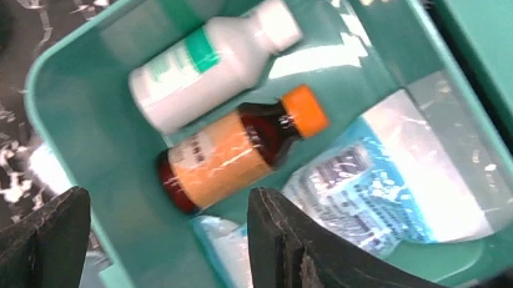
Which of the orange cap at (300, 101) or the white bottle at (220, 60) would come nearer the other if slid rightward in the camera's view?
The white bottle.
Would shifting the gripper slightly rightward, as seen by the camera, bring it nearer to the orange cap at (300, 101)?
Yes.
